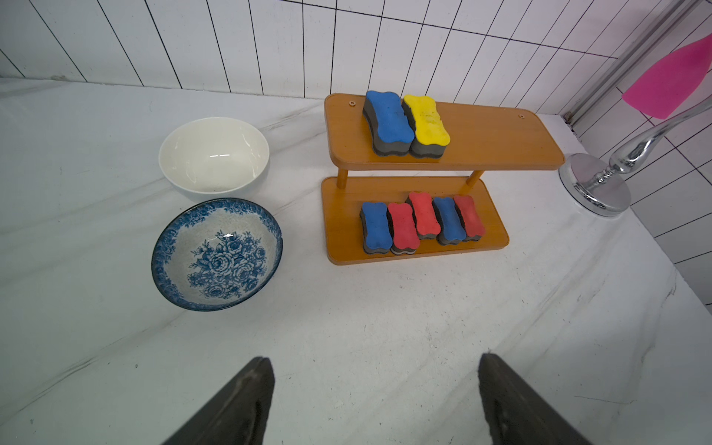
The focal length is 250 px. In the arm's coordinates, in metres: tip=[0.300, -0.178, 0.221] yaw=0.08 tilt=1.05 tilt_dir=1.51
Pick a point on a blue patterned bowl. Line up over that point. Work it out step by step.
Blue patterned bowl: at (218, 247)
Spot straight below the gripper: (322, 381)
Gap right in the picture ≈ -0.135 m
Gap up in the picture ≈ 0.128 m
Picture right, in the arm's axes = (cos(yaw), sin(yaw)) = (cos(0.08), sin(0.08)) = (0.997, 0.080)
Picture up, in the arm's axes = (-sin(yaw), cos(yaw)) = (-0.080, 0.997)
Move = gap right × picture right + gap up × picture up = -0.135 × (0.997, 0.080) + 0.128 × (-0.080, 0.997) = (-0.145, 0.117) m
New position = tip + move = (0.300, -0.178) + (-0.145, 0.117) = (0.155, -0.061) m
Length of the move = √((-0.145)² + 0.117²) = 0.186 m
Lined up before the move (within 0.02 m)? 0.186 ≥ 0.02, so no
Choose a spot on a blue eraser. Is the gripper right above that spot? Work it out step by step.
Blue eraser: at (453, 234)
Spot straight below the gripper: (322, 381)
Gap right in the picture ≈ 0.168 m
Gap up in the picture ≈ 0.171 m
Picture right, in the arm's axes = (cos(yaw), sin(yaw)) = (cos(0.08), sin(0.08)) = (0.997, 0.080)
Picture up, in the arm's axes = (-sin(yaw), cos(yaw)) = (-0.080, 0.997)
Move = gap right × picture right + gap up × picture up = 0.168 × (0.997, 0.080) + 0.171 × (-0.080, 0.997) = (0.154, 0.184) m
New position = tip + move = (0.300, -0.178) + (0.154, 0.184) = (0.454, 0.006) m
Length of the move = √(0.154² + 0.184²) = 0.240 m
Lined up (within 0.02 m)? 0.240 ≥ 0.02, so no
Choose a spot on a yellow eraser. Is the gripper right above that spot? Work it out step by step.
Yellow eraser: at (431, 133)
Spot straight below the gripper: (322, 381)
Gap right in the picture ≈ 0.075 m
Gap up in the picture ≈ 0.195 m
Picture right, in the arm's axes = (cos(yaw), sin(yaw)) = (cos(0.08), sin(0.08)) = (0.997, 0.080)
Picture up, in the arm's axes = (-sin(yaw), cos(yaw)) = (-0.080, 0.997)
Move = gap right × picture right + gap up × picture up = 0.075 × (0.997, 0.080) + 0.195 × (-0.080, 0.997) = (0.059, 0.200) m
New position = tip + move = (0.300, -0.178) + (0.059, 0.200) = (0.359, 0.022) m
Length of the move = √(0.059² + 0.200²) = 0.209 m
Lined up (within 0.02 m)? 0.209 ≥ 0.02, so no
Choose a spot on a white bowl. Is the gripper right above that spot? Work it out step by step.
White bowl: at (213, 155)
Spot straight below the gripper: (322, 381)
Gap right in the picture ≈ -0.174 m
Gap up in the picture ≈ 0.250 m
Picture right, in the arm's axes = (cos(yaw), sin(yaw)) = (cos(0.08), sin(0.08)) = (0.997, 0.080)
Picture up, in the arm's axes = (-sin(yaw), cos(yaw)) = (-0.080, 0.997)
Move = gap right × picture right + gap up × picture up = -0.174 × (0.997, 0.080) + 0.250 × (-0.080, 0.997) = (-0.193, 0.235) m
New position = tip + move = (0.300, -0.178) + (-0.193, 0.235) = (0.107, 0.057) m
Length of the move = √((-0.193)² + 0.235²) = 0.304 m
Lined up (within 0.02 m)? 0.304 ≥ 0.02, so no
